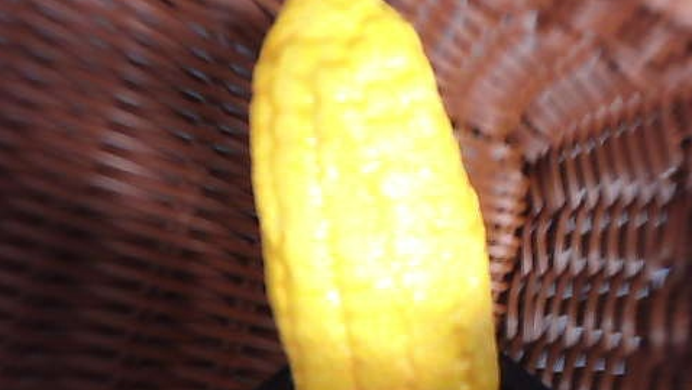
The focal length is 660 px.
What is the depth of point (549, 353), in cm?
22.0
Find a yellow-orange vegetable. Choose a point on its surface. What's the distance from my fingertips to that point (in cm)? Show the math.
Where the fingertips would meet: at (401, 376), depth ≈ 13.3 cm
Yellow-orange vegetable: at (362, 255), depth ≈ 9.8 cm
Ahead = object depth - fingertip depth = 9.8 - 13.3 = -3.5 cm
Right of the fingertips ≈ -0.6 cm
Down from the fingertips ≈ -2.5 cm
Total distance = sqrt(ahead^2 + right^2 + down^2) = sqrt((-3.5)^2 + (-0.6)^2 + (-2.5)^2) = 4.3 cm
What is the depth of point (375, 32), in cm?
10.3
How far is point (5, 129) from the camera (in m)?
0.176
